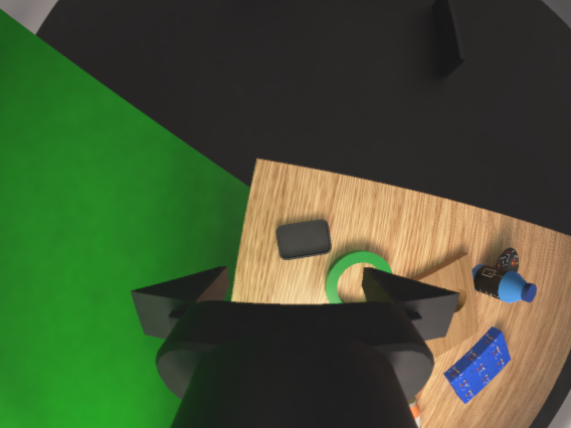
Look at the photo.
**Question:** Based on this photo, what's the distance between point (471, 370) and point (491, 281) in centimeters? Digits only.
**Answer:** 21.1

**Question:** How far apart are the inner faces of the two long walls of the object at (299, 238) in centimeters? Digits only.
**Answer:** 4.8

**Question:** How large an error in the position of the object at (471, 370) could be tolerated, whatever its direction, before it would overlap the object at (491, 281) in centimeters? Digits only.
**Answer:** 11.7

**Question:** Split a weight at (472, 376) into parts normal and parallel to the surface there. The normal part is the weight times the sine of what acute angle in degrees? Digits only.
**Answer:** 90

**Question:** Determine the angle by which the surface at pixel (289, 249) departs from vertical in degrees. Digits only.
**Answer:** 90

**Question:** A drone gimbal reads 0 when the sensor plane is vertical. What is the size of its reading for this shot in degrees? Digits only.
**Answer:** 88

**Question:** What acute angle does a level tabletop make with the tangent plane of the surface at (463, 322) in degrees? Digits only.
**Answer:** 0

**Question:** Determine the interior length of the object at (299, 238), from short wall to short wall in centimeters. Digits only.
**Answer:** 7.5

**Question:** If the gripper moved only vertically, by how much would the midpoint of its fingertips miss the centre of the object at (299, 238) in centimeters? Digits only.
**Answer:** 1.4

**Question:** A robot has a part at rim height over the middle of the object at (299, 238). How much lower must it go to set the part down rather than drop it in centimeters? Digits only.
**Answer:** 0.8

